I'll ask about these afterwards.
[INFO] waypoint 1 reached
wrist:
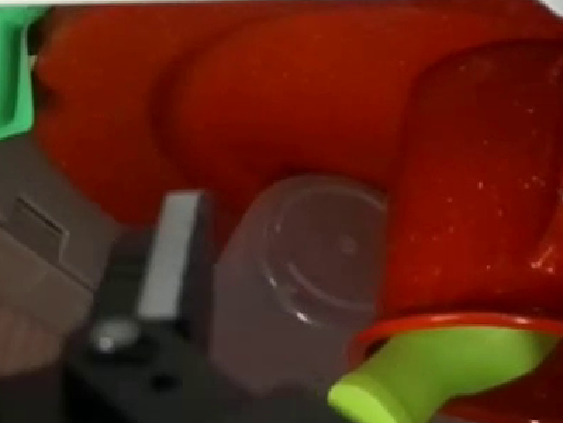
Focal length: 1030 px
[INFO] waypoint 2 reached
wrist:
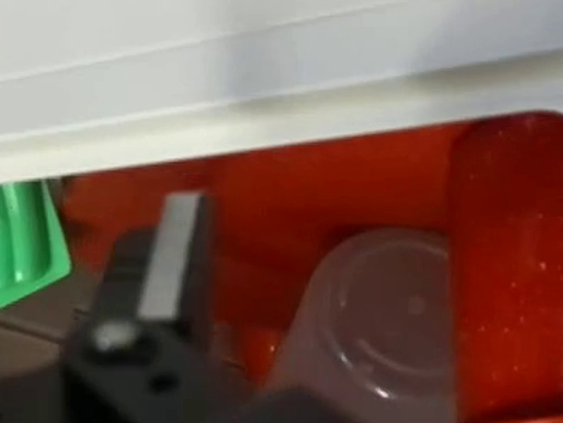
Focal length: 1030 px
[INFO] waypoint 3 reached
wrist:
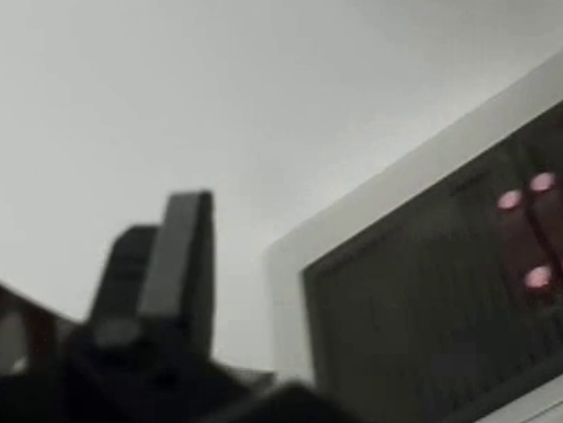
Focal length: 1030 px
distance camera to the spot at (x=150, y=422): 104 mm
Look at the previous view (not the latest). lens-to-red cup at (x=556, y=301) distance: 232 mm
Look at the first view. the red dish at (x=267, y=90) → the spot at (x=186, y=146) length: 49 mm
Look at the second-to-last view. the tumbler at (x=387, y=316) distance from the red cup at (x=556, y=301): 101 mm
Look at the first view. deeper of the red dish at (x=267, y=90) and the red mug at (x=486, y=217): The red dish
